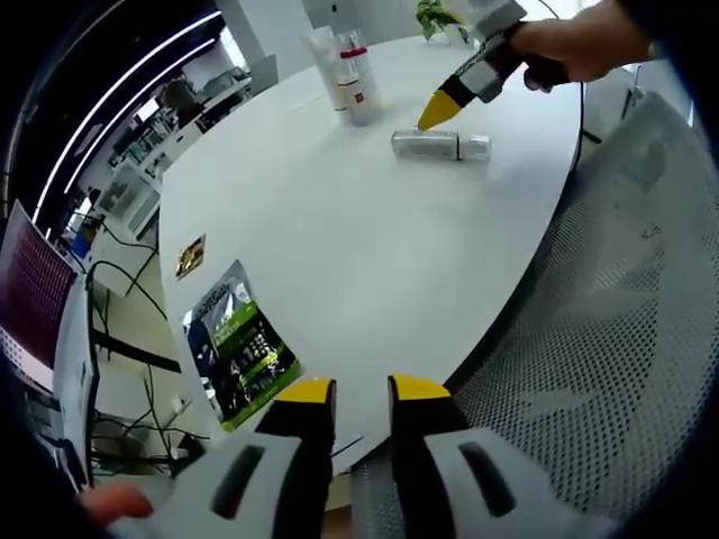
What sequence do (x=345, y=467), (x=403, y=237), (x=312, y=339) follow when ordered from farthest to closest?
(x=403, y=237) > (x=312, y=339) > (x=345, y=467)

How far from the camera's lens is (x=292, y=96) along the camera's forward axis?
57.7 cm

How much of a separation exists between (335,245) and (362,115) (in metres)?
0.241

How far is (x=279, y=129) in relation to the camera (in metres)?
0.431

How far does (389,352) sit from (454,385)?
0.056 meters

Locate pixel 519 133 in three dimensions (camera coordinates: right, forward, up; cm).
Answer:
(23.5, 25.5, 20.7)

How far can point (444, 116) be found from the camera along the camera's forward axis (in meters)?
0.181

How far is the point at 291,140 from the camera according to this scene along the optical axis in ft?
1.244

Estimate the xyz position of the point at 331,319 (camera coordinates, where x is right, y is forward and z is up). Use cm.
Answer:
(-2.6, 19.4, -4.1)

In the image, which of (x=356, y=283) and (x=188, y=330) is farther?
(x=188, y=330)

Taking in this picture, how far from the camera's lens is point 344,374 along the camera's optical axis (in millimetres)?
170

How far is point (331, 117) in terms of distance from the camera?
0.389 metres

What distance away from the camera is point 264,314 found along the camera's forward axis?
0.213 metres

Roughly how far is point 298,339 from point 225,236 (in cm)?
20.3

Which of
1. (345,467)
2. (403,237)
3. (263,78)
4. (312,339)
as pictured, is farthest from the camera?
(263,78)

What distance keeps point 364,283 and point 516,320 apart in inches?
5.19

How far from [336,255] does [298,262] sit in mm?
41

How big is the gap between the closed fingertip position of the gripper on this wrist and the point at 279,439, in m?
0.070

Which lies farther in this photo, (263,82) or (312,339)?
(263,82)

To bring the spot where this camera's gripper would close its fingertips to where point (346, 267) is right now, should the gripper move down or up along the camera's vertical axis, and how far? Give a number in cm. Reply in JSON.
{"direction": "up", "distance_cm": 5.2}

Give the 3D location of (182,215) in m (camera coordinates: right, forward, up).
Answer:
(-0.385, 0.386, 0.117)

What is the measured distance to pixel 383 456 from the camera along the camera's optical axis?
0.134 m

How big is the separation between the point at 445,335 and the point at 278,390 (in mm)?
144

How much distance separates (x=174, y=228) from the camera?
371 millimetres

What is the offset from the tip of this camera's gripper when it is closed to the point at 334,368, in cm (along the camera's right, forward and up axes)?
(-2.1, 5.0, -2.7)

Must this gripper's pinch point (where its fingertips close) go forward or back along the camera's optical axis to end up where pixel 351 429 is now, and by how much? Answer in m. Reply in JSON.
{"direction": "forward", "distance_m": 0.023}
